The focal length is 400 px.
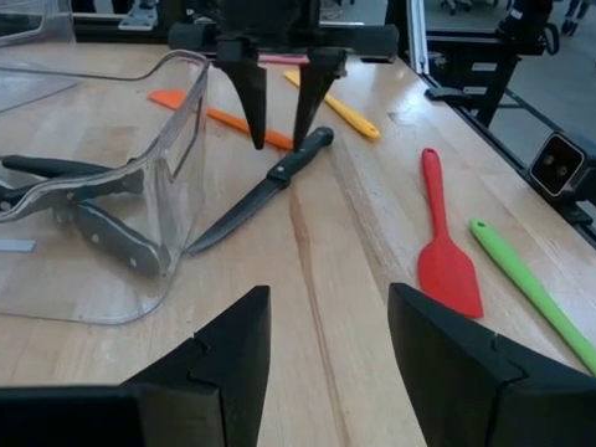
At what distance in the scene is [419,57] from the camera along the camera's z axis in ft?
1.966

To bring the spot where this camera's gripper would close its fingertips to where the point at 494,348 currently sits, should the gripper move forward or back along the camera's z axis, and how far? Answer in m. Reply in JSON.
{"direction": "back", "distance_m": 0.040}

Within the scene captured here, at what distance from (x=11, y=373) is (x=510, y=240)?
325 mm

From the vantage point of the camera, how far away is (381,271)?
0.263 m

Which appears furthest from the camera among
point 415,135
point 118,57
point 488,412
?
point 118,57

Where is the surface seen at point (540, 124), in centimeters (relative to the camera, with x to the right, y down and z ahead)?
(143.9, -58.5, 240.8)

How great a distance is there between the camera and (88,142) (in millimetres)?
372

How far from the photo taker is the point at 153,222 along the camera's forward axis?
221 mm

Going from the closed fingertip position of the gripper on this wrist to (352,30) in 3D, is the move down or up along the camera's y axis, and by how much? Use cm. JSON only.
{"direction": "up", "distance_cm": 15.8}

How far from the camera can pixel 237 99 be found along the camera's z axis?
468mm

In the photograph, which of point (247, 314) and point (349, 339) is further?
point (349, 339)

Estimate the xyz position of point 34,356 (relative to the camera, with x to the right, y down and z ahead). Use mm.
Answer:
(-135, 68, 200)

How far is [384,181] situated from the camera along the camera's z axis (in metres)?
0.353

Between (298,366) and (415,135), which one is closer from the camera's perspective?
(298,366)

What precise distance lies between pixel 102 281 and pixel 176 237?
0.169ft

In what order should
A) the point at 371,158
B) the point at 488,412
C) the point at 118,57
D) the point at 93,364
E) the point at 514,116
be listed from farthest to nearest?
the point at 514,116, the point at 118,57, the point at 371,158, the point at 93,364, the point at 488,412

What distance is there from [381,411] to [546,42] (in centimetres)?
76.3

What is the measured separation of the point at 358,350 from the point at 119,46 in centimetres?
58.1

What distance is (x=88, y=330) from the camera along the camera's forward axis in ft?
0.708

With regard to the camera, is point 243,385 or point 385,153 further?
point 385,153

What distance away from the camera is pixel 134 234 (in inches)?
8.98

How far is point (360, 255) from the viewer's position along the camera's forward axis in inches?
10.79

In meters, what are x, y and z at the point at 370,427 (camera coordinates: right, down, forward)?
(0.033, 0.092, 0.181)

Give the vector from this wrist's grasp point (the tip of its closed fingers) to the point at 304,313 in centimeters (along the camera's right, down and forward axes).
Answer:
(-0.4, 3.1, 12.1)

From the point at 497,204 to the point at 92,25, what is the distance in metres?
0.621

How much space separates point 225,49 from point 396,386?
25.5cm

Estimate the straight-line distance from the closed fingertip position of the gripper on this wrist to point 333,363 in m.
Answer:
0.110
